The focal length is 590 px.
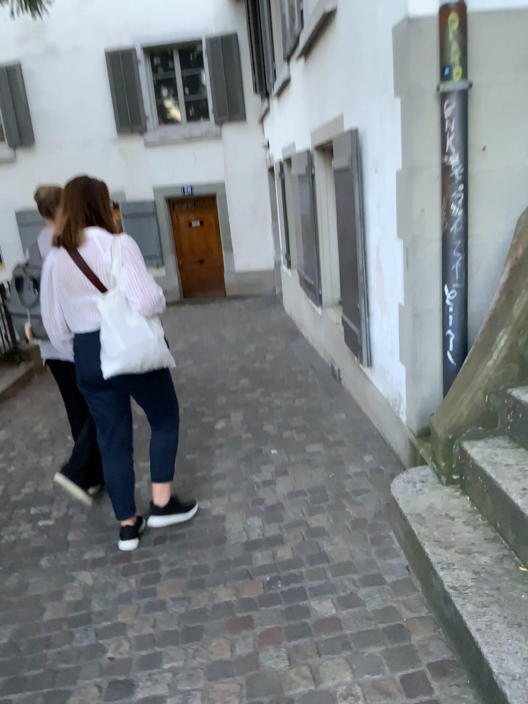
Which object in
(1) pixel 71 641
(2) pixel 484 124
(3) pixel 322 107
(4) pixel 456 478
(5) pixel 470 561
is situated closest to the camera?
(5) pixel 470 561

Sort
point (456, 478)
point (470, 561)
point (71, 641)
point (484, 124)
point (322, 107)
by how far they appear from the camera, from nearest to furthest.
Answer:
point (470, 561)
point (71, 641)
point (456, 478)
point (484, 124)
point (322, 107)

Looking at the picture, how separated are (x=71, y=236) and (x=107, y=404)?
75 centimetres

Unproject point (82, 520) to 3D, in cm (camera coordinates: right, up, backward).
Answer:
(-96, -93, -312)

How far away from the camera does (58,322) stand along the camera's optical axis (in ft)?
8.47

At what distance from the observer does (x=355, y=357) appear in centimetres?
389

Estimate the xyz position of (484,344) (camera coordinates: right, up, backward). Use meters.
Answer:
(0.89, 0.00, -2.36)

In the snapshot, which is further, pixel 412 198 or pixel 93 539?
pixel 93 539

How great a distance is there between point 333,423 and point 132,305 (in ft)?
6.65

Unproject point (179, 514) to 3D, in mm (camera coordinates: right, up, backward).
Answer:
(-420, -850, -2926)

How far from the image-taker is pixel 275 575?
93.7 inches

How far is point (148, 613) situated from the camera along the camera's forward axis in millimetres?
2262

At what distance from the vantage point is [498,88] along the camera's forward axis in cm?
257

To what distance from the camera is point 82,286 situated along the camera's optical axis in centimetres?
245

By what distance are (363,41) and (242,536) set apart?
2.55 meters

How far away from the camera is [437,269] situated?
269cm

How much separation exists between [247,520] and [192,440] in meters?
1.29

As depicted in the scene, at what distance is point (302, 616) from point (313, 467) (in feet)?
4.21

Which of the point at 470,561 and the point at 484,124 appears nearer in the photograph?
the point at 470,561

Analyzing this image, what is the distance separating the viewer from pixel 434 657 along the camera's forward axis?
6.06 feet

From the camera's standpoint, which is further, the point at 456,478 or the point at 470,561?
the point at 456,478

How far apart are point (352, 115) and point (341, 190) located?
58 centimetres

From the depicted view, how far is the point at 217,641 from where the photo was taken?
6.76ft
